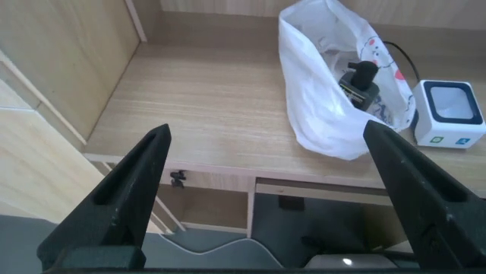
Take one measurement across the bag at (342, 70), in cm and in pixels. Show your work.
Actual size ≈ 20.1 cm
Edges: (286, 101), (386, 48)
Size in pixels = √((386 − 286)² + (101 − 48)²) = 113 px
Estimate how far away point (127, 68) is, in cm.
57.4
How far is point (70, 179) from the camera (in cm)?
57.9
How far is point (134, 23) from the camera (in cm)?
58.7
